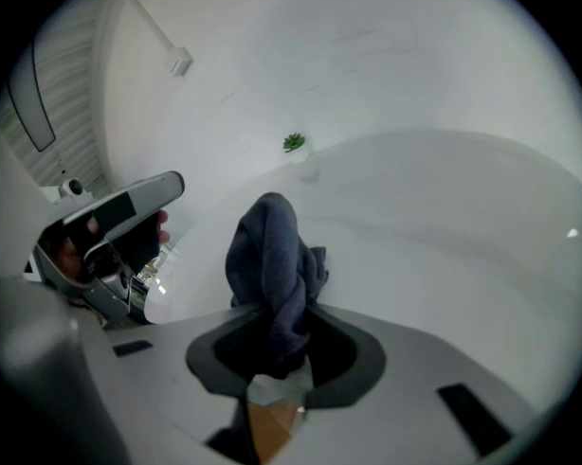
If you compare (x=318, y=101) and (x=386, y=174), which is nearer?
(x=386, y=174)

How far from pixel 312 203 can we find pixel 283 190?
117 millimetres

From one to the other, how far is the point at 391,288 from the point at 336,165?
273mm

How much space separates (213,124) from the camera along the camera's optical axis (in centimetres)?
43.6

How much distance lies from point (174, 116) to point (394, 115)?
843 mm

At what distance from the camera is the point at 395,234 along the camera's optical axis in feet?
0.451

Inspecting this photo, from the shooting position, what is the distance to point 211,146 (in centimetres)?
51.6

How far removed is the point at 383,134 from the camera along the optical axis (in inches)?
11.89

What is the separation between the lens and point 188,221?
1.176 m

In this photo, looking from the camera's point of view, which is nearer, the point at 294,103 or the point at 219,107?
the point at 294,103

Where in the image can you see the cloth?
[267,256]

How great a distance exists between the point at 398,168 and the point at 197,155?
785mm

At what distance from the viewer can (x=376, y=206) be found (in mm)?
173

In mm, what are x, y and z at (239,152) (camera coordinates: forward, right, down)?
(506, -204, -315)

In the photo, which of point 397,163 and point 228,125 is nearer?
point 397,163

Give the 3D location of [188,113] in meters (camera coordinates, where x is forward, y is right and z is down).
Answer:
(0.413, -0.428, -0.496)

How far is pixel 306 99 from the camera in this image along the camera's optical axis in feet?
1.017

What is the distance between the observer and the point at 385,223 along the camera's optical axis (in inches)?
6.01
